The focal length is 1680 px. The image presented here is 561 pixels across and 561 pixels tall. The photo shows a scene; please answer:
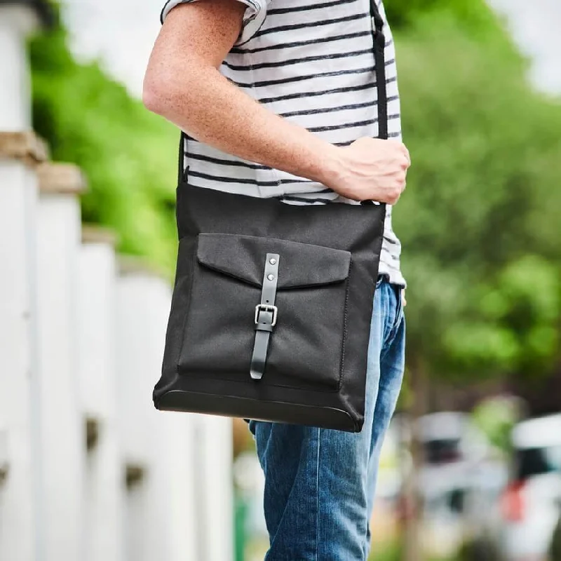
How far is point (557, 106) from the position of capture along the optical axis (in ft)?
75.1

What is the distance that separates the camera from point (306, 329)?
2651 mm

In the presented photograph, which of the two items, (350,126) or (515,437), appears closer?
(350,126)

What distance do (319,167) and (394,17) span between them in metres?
33.3

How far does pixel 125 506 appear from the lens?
1048 cm

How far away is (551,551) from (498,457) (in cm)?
2697

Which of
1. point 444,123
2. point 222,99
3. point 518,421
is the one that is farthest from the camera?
point 518,421

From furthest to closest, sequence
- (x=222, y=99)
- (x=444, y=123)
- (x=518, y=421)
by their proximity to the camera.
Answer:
(x=518, y=421), (x=444, y=123), (x=222, y=99)

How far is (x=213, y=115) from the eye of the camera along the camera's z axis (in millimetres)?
2706

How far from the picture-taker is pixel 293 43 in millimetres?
2835

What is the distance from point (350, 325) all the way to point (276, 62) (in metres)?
0.49

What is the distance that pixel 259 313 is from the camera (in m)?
2.65

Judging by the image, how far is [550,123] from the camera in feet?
72.7

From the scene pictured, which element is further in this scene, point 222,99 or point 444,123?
point 444,123

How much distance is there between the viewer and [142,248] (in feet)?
82.1

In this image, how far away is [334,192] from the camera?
283 centimetres

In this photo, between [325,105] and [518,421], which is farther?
[518,421]

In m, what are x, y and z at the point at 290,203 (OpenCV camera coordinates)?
(0.02, -0.13, 2.84)

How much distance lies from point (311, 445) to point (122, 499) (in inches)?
276

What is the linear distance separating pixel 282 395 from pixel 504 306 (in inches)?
948

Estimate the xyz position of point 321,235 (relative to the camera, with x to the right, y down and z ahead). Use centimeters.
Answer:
(7, -7, 274)

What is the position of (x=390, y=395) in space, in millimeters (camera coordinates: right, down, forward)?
(202, 212, 3082)

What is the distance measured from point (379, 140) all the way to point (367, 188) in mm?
91
